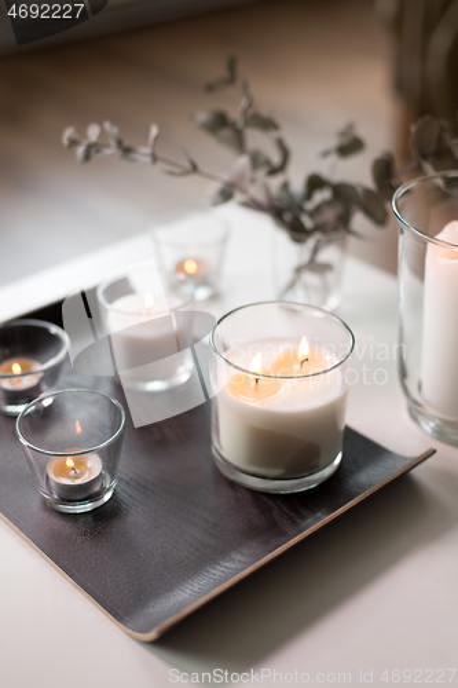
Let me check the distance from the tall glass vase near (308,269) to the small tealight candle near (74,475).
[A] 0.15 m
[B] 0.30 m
B
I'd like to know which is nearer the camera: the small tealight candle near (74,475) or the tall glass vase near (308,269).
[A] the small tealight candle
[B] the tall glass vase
A
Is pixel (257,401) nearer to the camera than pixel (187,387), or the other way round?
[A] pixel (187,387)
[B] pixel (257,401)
B
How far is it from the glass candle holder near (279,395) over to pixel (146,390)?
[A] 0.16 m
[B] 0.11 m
A
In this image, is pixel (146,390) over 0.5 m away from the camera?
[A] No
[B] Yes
B
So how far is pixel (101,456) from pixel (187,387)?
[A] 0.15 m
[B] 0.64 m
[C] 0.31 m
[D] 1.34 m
A
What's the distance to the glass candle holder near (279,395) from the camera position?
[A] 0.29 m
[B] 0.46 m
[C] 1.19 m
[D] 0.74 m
D
